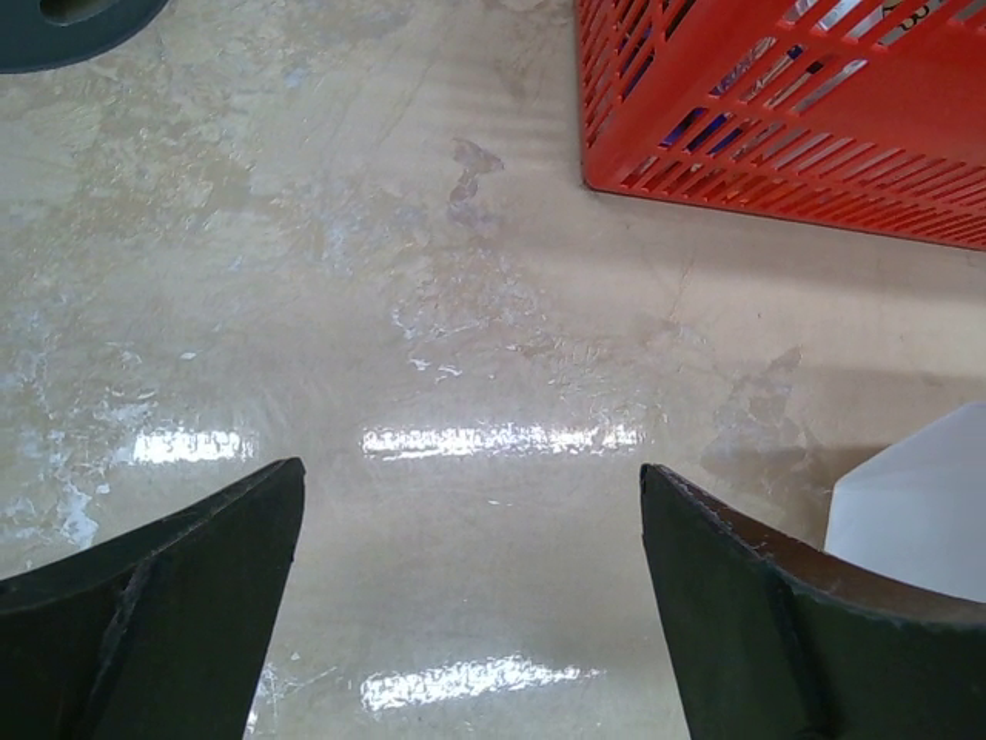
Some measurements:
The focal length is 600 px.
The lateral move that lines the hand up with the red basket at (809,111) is 154 mm right.
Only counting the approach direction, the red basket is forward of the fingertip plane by 197 mm.
